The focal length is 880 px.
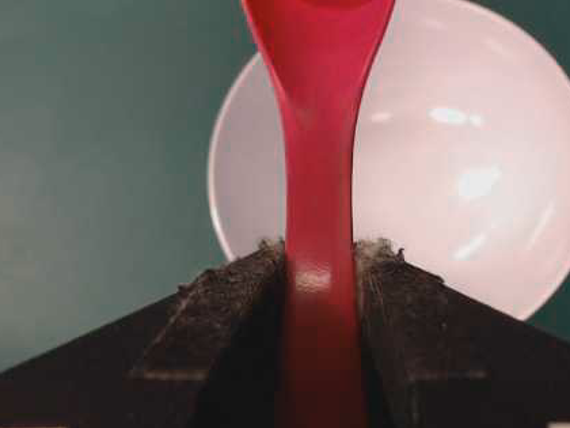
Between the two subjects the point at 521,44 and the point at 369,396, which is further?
the point at 521,44

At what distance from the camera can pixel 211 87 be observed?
442 millimetres

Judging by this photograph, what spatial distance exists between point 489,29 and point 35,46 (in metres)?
0.23

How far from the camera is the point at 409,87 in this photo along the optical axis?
0.41m

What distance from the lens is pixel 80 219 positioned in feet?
1.41

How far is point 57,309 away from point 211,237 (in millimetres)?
79

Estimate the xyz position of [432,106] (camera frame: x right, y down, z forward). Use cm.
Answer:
(6.8, -5.0, 40.8)

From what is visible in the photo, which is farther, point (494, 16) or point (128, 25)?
point (128, 25)

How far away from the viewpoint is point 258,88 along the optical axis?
1.188 feet

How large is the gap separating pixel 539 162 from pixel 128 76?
20.8 centimetres

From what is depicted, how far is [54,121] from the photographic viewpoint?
17.57 inches

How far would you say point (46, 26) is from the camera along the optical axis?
462mm

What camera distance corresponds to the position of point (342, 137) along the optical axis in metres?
0.14

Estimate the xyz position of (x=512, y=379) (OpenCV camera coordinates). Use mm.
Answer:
(22, 16, 84)

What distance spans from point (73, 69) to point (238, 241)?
0.16m

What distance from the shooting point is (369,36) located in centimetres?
14.9

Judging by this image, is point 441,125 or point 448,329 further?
point 441,125

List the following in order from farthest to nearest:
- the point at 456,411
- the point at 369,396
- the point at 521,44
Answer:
the point at 521,44, the point at 369,396, the point at 456,411

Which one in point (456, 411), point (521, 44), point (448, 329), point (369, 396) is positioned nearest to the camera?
point (456, 411)

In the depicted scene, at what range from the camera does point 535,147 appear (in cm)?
36.8

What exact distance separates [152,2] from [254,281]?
1.185 feet

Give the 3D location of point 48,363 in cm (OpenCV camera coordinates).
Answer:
(-2.4, 1.5, 9.2)

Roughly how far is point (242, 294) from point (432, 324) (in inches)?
1.09
